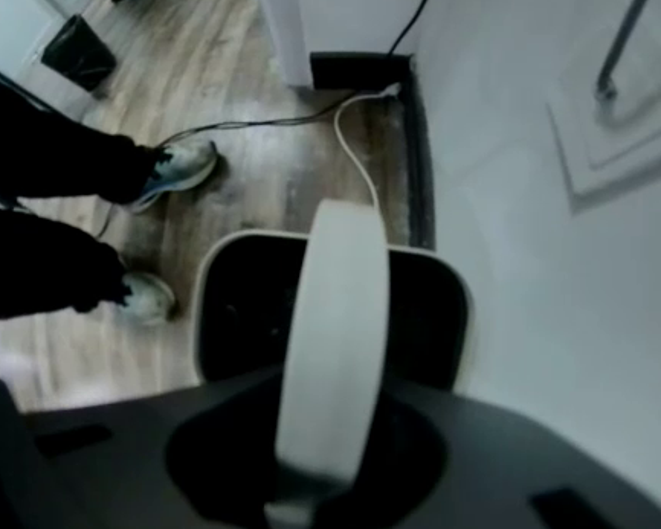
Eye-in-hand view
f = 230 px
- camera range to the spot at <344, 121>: 43.6 centimeters
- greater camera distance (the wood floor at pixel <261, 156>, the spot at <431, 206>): the wood floor at pixel <261, 156>
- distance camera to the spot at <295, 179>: 43.2 centimeters
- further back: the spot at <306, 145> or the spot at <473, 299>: the spot at <306, 145>
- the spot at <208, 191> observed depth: 43.7 centimeters
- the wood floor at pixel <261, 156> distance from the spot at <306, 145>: 9.6 centimeters
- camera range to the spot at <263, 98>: 44.9 centimeters
